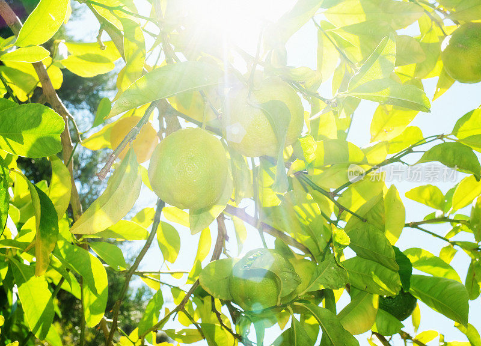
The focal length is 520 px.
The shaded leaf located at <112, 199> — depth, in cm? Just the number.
44.6
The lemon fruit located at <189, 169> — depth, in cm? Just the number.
45.4
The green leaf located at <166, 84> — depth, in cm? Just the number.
38.1
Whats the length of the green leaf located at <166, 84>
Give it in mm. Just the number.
82
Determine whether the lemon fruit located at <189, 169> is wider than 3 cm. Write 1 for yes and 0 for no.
1
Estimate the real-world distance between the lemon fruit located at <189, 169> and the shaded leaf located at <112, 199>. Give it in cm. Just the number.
7.0
